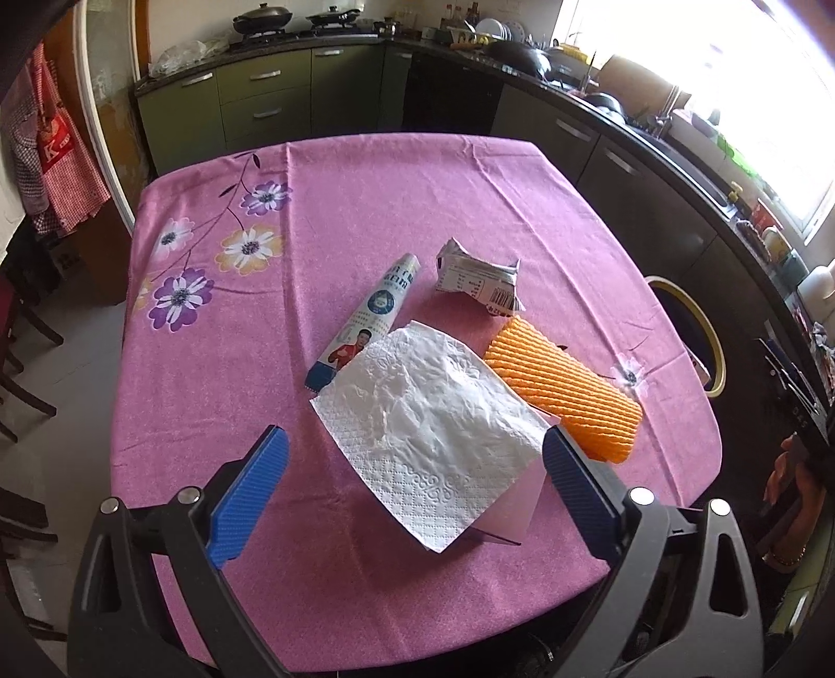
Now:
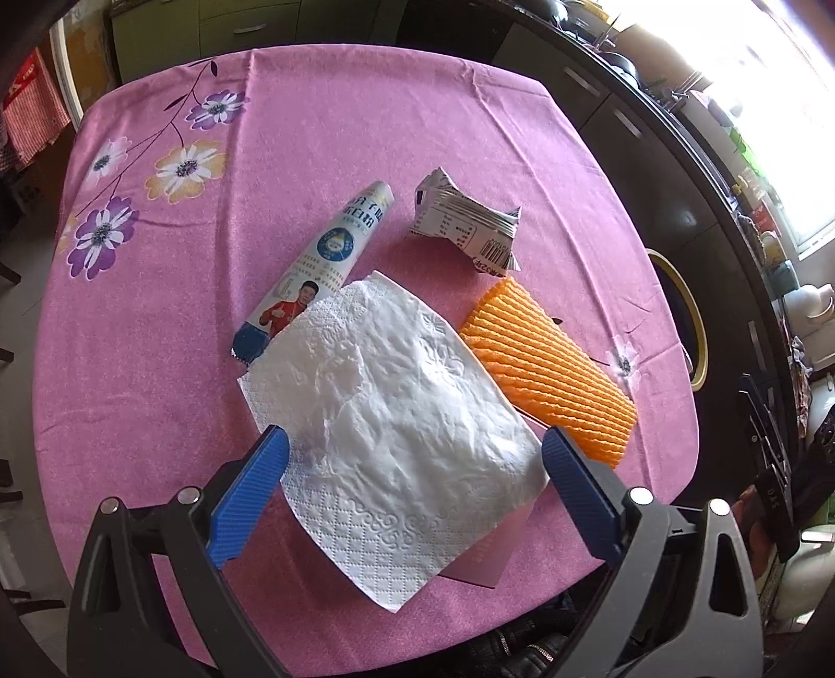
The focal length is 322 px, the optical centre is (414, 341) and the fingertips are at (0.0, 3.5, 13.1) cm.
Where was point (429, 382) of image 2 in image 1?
[454, 382]
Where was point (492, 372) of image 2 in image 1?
[506, 384]
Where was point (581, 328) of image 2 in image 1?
[585, 351]
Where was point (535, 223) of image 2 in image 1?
[537, 271]
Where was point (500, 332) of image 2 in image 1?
[509, 355]
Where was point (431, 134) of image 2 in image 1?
[444, 209]
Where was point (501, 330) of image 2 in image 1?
[511, 353]
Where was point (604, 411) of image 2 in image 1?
[608, 410]
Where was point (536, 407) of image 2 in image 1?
[545, 409]
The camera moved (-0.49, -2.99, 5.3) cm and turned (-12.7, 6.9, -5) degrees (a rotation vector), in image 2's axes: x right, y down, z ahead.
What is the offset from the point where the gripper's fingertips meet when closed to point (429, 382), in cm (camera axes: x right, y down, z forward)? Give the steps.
Same point in image 1: (454, 382)
Lens distortion: small
Without the rotation = (454, 382) rotated by (12.7, -6.9, 5) degrees = (414, 312)
Shift in y = 312 - 382 = -70 px
Pixels from centre = 312 - 341 = -29 px
Depth = (focal length * move down - pixels from centre * move ahead) / shift = (322 * (-2.99) - (-29) * 5.3) / (-70) = (-962.78 - (-153.7)) / (-70) = -809.08 / (-70) = 11.6 cm
Right of the camera = (x - centre x) * depth / focal length = (429 - 414) * 11.6 / 322 = 0.5 cm
Down from the camera = (y - centre y) * depth / focal length = (382 - 341) * 11.6 / 322 = 1.5 cm
From the fingertips = (right, down, depth) - fingertips = (0.5, 1.5, 11.6) - (0.0, 3.5, 13.1) = (0.5, -2.0, -1.5) cm
Between the fingers? no
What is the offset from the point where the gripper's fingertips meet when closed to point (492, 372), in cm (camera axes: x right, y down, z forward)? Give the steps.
Same point in image 1: (506, 384)
Lens distortion: small
Without the rotation = (506, 384) rotated by (12.7, -6.9, 5) degrees = (464, 318)
Shift in y = 318 - 372 = -54 px
Pixels from centre = 318 - 341 = -23 px
Depth = (focal length * move down - pixels from centre * move ahead) / shift = (322 * (-2.99) - (-23) * 5.3) / (-54) = (-962.78 - (-121.9)) / (-54) = -840.88 / (-54) = 15.6 cm
Right of the camera = (x - centre x) * depth / focal length = (492 - 414) * 15.6 / 322 = 3.8 cm
Down from the camera = (y - centre y) * depth / focal length = (372 - 341) * 15.6 / 322 = 1.5 cm
From the fingertips = (right, down, depth) - fingertips = (3.8, 1.5, 15.6) - (0.0, 3.5, 13.1) = (3.8, -2.0, 2.5) cm
Between the fingers? no
